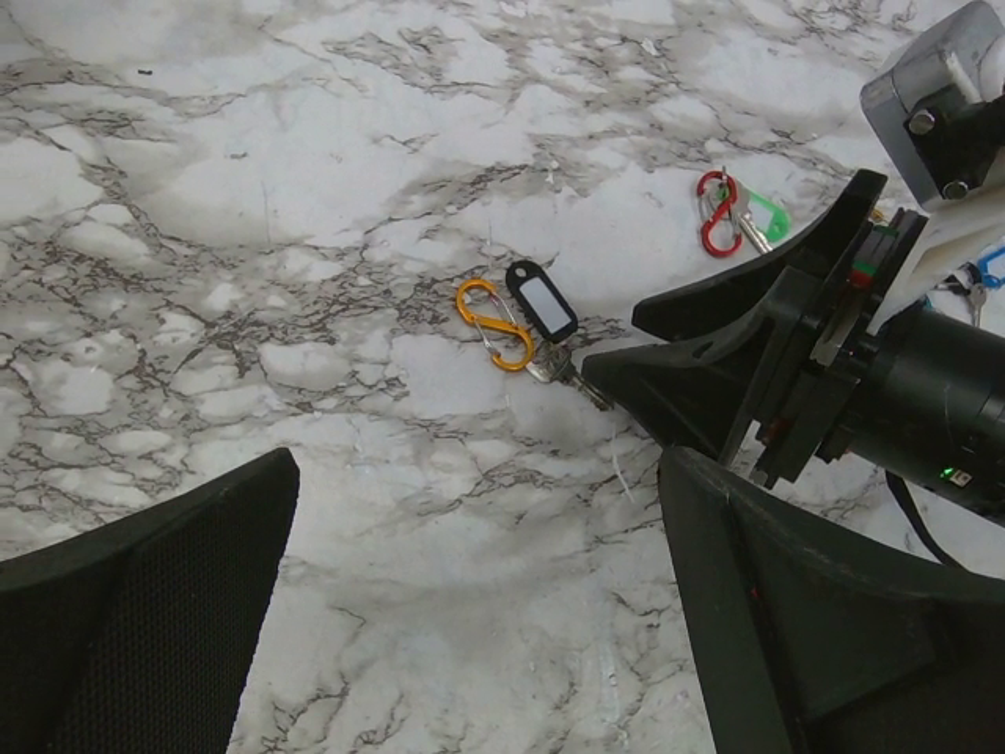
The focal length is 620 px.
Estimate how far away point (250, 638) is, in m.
0.119
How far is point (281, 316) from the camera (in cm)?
28.5
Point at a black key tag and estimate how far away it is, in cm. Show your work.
Location: (545, 307)
Endpoints: (513, 264), (567, 337)
Span in pixels = √((567 − 513)² + (337 − 264)²) = 91 px
Physical span ≈ 4.7 cm
Distance from the camera = focal length × physical span / span in pixels = 620 × 4.7 / 91 = 32.0 cm
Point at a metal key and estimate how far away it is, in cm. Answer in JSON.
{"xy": [553, 365], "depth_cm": 31.2}
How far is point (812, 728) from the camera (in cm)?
7.8
